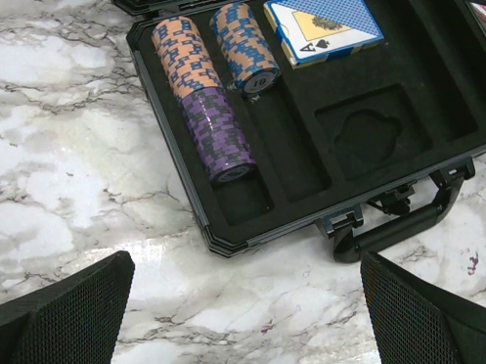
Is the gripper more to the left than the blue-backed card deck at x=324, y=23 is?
yes
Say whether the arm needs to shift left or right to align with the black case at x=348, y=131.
right
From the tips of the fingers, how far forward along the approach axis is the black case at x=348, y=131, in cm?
19.4 centimetres
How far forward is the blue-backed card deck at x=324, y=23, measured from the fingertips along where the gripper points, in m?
0.260 metres
